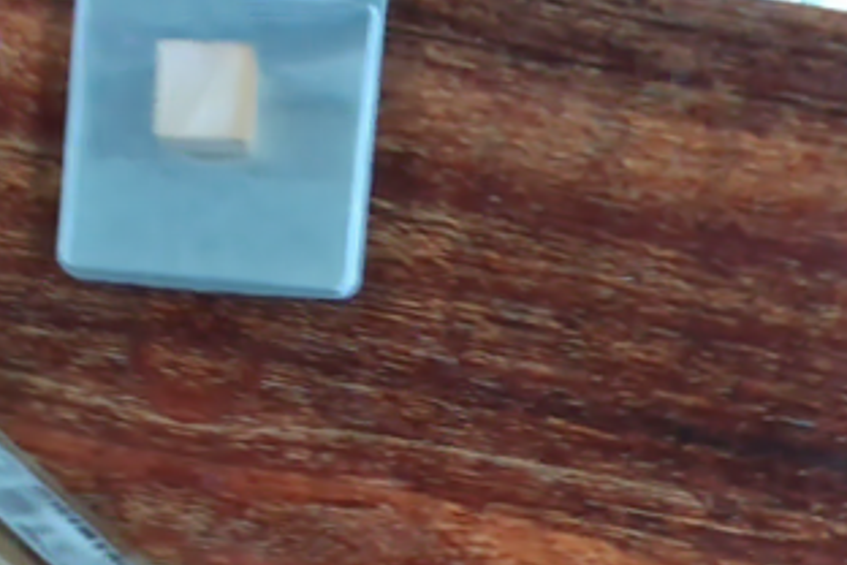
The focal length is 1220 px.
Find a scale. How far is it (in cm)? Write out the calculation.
Pixel: (229, 4)
Endpoints: (70, 92), (376, 118)
Size in the image = sqrt((376 - 70)^2 + (118 - 92)^2) = 307 px
Physical size ≈ 10.8 cm
Distance from the camera = focal length * physical size / size in the image = 1220 * 10.8 / 307 = 42.9 cm
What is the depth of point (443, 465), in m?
0.447
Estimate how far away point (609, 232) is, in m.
0.441
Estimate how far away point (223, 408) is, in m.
0.449
